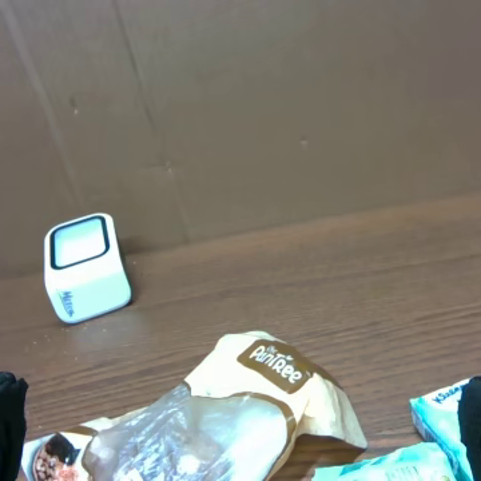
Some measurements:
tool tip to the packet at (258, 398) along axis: 15.6 cm
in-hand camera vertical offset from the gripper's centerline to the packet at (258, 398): down by 15.5 cm
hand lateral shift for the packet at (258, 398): right by 0.3 cm
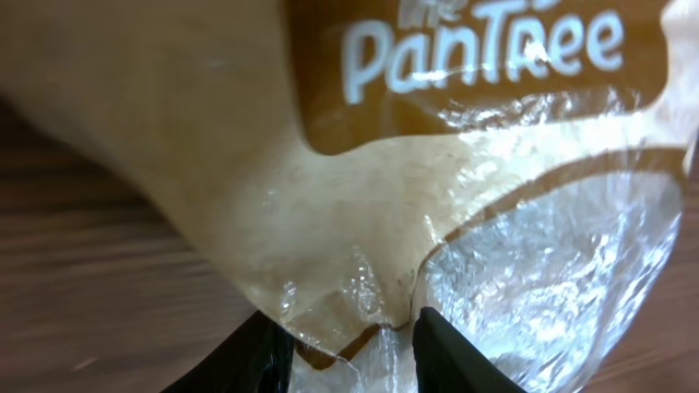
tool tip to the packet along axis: 2.6 cm
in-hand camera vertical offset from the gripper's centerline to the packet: up by 3.8 cm
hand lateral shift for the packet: right by 1.7 cm
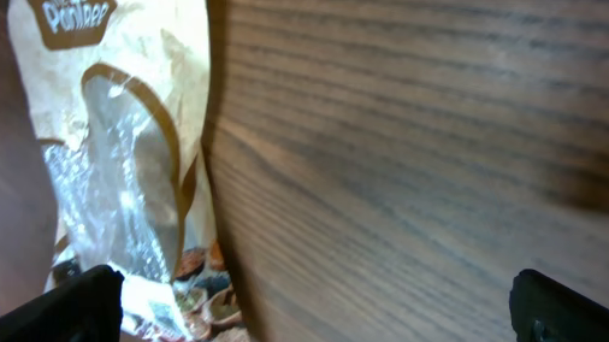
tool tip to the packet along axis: 9.3 cm
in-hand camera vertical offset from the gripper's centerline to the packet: up by 5.1 cm
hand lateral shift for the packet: left by 9.0 cm
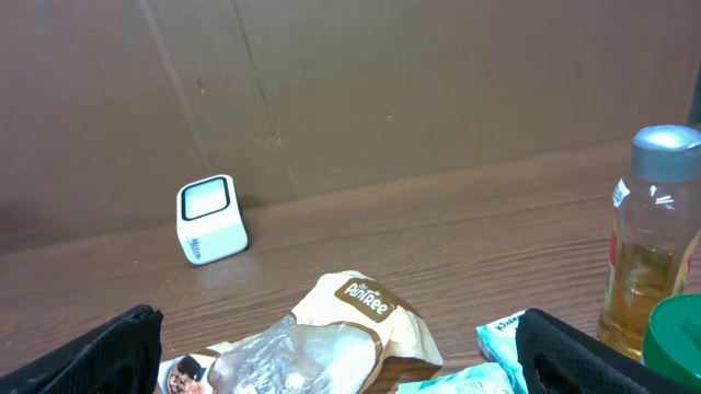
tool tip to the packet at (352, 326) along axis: 15.6 cm
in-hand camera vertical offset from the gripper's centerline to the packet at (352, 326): down by 15.5 cm
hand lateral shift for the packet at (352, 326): right by 0.3 cm
